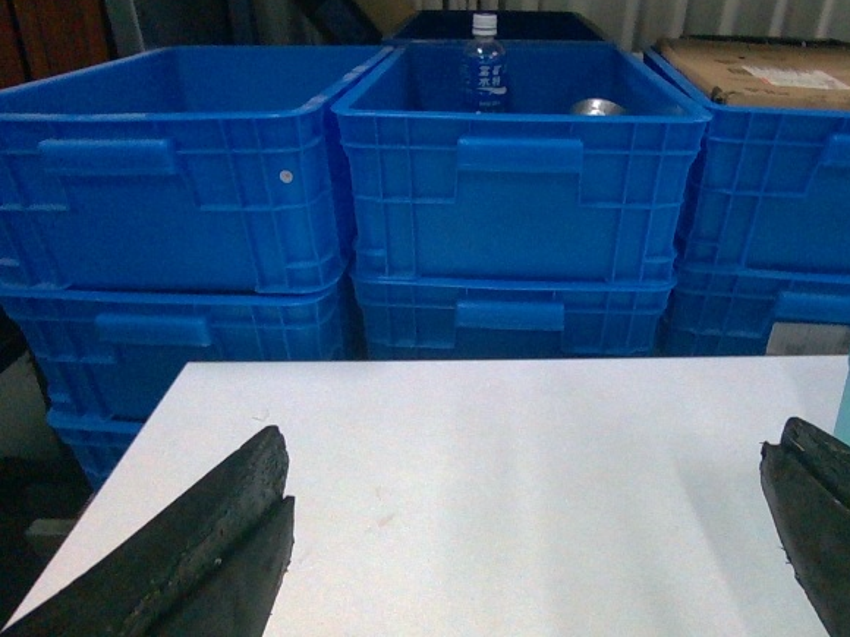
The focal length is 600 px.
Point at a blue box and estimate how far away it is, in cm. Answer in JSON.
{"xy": [535, 191], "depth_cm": 51.3}
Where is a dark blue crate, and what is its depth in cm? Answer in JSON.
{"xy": [818, 191], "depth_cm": 54.4}
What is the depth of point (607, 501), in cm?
40.6
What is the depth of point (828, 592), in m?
0.089
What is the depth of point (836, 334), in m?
0.616
